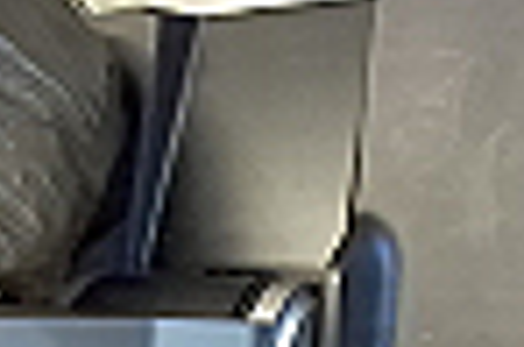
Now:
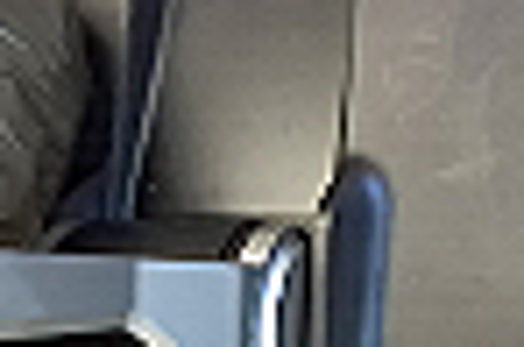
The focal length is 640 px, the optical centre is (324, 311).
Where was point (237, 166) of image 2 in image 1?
[260, 222]
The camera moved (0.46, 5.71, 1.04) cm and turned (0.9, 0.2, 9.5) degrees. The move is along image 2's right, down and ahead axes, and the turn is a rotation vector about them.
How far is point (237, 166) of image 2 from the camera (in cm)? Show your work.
In image 1: (260, 222)
Lens distortion: small
With the camera's turn undone = (260, 222) rotated by (-0.9, -0.2, -9.5) degrees = (245, 244)
Parallax in y = 244 − 166 = 78 px
Pixels from centre = 244 − 311 = -67 px
Depth = (focal length × move down − pixels from centre × move ahead) ÷ parallax = (640 × 5.71 − (-67) × 1.04) ÷ 78 = (3654.4 − (-69.68)) ÷ 78 = 3724.08 ÷ 78 = 47.7 cm
